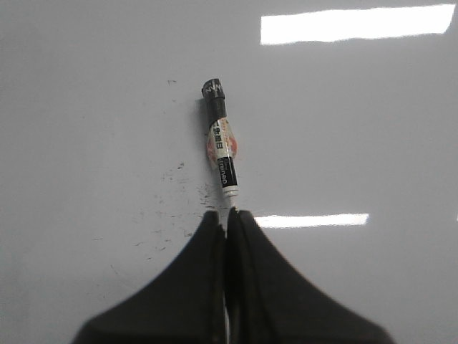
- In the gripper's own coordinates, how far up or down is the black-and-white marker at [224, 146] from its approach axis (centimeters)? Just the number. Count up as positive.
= -3.6
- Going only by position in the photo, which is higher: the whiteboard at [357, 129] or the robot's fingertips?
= the whiteboard at [357, 129]
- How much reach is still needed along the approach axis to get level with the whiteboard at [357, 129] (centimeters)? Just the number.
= 25.4
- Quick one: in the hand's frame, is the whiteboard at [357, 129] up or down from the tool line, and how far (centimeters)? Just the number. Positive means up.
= -2.9
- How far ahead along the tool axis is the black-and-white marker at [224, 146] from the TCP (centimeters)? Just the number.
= 22.2
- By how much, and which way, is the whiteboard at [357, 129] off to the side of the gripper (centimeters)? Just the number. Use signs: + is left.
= -13.6
